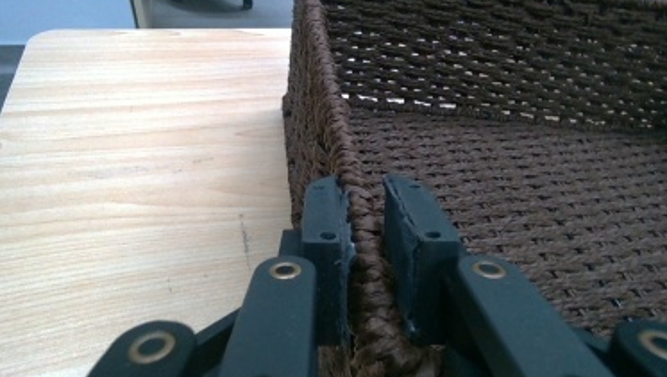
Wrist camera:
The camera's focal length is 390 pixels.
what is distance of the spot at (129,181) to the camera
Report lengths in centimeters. 24.8
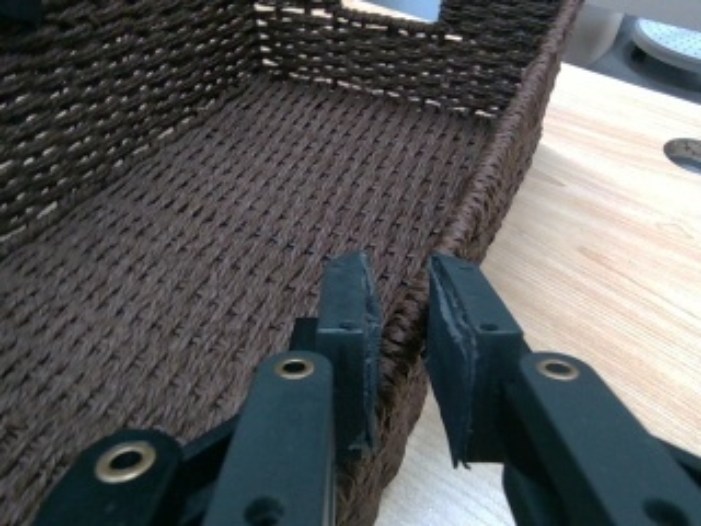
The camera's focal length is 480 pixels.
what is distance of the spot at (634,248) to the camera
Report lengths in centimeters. 29.1
